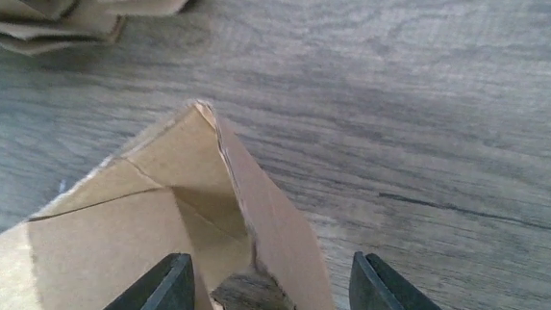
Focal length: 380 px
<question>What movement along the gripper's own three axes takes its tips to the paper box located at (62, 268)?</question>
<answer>5.0 cm left, 0.6 cm up and 0.5 cm back.</answer>
